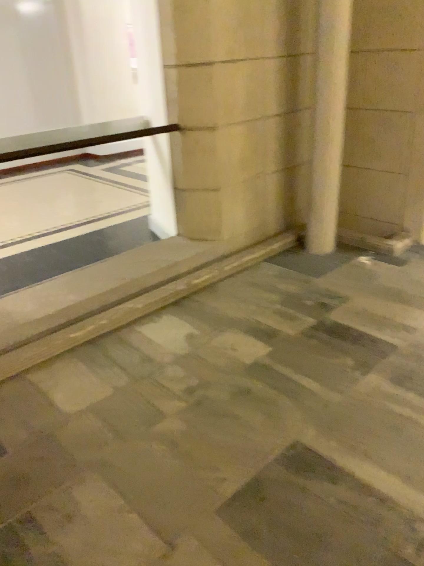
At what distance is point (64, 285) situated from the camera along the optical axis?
2.93 m

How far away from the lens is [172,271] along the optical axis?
3154mm

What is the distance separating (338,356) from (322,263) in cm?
111

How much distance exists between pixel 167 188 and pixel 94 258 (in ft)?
2.85

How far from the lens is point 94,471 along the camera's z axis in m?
1.74

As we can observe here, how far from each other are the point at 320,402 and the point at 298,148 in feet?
7.48

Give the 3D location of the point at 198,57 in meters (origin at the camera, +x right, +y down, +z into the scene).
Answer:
(-0.08, -1.38, 2.96)

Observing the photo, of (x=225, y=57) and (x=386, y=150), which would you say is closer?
(x=225, y=57)

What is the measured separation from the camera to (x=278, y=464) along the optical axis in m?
1.73

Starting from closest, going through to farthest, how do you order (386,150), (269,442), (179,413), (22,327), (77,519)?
(77,519), (269,442), (179,413), (22,327), (386,150)

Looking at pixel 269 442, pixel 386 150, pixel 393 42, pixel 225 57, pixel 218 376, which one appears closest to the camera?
pixel 269 442

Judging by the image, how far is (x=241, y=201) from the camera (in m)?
3.44

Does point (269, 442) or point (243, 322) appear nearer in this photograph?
point (269, 442)

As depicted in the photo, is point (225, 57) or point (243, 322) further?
point (225, 57)

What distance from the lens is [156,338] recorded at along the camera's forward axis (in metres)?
2.56

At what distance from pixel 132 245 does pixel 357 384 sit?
101 inches

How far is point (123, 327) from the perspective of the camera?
267cm

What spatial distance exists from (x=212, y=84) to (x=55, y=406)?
2154mm

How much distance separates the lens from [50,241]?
407 cm

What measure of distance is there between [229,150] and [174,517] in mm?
2363

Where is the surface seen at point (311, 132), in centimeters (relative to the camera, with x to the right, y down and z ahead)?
(77, -110, 360)

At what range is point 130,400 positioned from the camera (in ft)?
6.89

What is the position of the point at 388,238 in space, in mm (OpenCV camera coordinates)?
(1363, -291, 3605)
